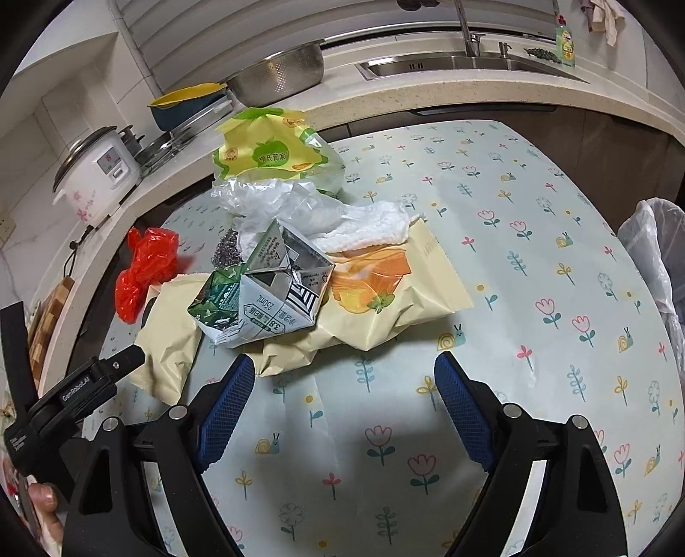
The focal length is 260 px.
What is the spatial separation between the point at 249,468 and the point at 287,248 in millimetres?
144

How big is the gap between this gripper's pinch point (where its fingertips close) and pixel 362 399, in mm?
37

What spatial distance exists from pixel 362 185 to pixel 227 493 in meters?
0.312

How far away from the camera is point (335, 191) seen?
25.7 centimetres

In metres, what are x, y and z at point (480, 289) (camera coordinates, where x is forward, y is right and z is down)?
(0.165, 0.093, 0.001)

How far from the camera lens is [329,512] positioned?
0.365ft

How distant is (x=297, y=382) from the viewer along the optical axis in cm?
16.8

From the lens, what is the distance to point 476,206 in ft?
0.692

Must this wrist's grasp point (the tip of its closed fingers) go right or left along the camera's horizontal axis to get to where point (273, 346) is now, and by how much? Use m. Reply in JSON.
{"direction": "left", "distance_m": 0.040}

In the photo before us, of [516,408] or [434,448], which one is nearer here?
[516,408]

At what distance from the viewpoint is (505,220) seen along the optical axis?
192 millimetres

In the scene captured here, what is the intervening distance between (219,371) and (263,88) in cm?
57.3

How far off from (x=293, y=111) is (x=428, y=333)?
0.758 feet

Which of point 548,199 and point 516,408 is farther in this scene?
point 548,199

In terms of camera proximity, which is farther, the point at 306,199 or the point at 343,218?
the point at 343,218

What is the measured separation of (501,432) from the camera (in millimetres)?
63

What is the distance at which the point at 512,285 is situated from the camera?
0.520ft

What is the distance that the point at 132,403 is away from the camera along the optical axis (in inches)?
7.88

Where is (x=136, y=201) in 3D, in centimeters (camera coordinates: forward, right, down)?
(42.8, -45.6, -19.0)

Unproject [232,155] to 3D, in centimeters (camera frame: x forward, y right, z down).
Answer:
(26.0, -13.0, -15.3)

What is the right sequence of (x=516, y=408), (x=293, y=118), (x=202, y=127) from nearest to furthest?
1. (x=516, y=408)
2. (x=293, y=118)
3. (x=202, y=127)

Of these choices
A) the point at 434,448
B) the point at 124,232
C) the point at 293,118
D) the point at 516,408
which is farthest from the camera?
the point at 124,232

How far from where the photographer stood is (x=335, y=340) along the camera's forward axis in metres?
0.139

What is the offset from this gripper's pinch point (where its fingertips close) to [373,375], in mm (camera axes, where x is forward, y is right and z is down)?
(26, 17, 17)

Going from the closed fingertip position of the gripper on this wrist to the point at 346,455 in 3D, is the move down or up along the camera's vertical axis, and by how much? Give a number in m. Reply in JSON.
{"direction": "down", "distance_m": 0.059}

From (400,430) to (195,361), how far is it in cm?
18.2

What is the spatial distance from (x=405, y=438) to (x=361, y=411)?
1.21 inches
